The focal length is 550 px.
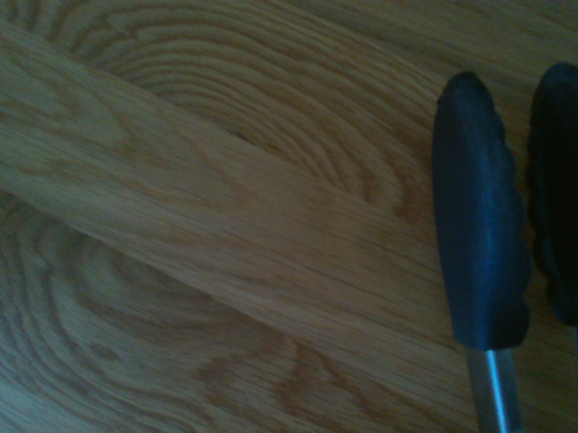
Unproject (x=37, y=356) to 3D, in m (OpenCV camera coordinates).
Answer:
(-0.077, 0.043, 0.170)

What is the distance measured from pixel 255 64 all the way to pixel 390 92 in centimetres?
4.6

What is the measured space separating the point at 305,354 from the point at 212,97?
0.290ft

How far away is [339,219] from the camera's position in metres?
0.18

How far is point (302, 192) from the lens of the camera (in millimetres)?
178

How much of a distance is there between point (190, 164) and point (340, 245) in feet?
0.18

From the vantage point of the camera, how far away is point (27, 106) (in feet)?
0.58

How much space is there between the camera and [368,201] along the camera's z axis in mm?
178

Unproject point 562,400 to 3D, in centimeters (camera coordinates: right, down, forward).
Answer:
(8.6, 5.8, 17.4)

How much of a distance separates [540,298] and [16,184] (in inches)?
6.71

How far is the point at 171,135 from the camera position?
0.585 ft

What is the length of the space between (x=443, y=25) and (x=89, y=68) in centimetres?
11.8

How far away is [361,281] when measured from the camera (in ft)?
0.57

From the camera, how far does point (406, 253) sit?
6.96 inches

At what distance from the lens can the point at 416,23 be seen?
18.6cm

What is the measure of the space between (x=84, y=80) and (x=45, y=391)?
0.10 metres

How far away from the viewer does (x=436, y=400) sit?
0.17 meters

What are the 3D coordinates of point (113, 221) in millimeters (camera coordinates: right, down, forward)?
(-56, 1, 175)
